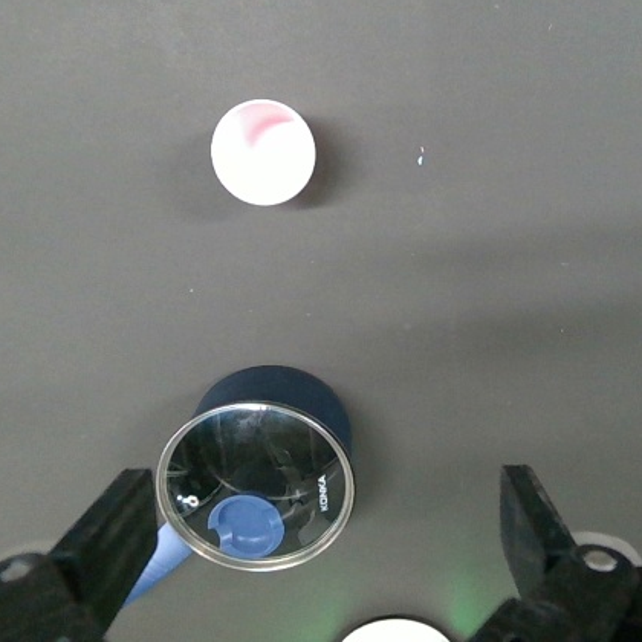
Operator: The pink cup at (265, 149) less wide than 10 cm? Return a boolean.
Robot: True
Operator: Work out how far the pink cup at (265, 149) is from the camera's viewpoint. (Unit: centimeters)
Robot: 45.7 cm from the camera.
